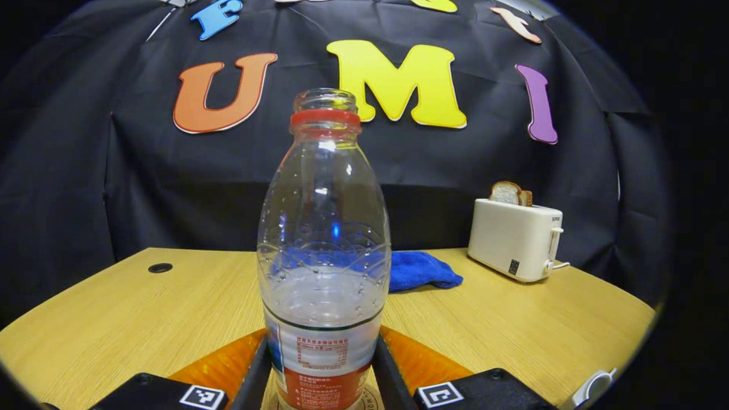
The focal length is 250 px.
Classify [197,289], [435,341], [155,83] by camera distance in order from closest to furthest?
[435,341] < [197,289] < [155,83]

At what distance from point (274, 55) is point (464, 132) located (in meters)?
0.51

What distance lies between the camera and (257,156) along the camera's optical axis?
0.46m

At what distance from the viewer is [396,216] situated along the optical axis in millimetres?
516

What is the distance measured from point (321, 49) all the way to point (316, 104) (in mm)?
556

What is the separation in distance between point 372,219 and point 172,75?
764mm

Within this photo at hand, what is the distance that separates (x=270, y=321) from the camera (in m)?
0.09

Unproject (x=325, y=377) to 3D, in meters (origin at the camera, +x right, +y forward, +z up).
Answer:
(-0.014, 0.082, -0.089)

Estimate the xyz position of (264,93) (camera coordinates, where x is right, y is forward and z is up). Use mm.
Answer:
(-211, 463, 298)

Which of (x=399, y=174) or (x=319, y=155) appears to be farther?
(x=399, y=174)

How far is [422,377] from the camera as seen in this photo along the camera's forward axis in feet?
0.25

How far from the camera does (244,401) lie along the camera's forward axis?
50 millimetres

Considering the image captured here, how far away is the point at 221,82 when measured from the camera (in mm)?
449

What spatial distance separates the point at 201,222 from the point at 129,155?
1.054 ft

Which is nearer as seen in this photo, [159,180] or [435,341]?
[435,341]

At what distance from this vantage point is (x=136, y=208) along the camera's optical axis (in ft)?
1.36

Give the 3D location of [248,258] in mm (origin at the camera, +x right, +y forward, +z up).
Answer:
(-235, 437, -122)

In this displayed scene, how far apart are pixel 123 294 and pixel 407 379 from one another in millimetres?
424

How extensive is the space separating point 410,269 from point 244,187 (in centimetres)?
37.4

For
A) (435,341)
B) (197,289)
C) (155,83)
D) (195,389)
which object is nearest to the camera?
(195,389)

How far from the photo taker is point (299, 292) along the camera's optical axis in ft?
0.27

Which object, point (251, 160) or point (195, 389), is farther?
point (251, 160)

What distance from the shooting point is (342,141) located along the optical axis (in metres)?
0.10
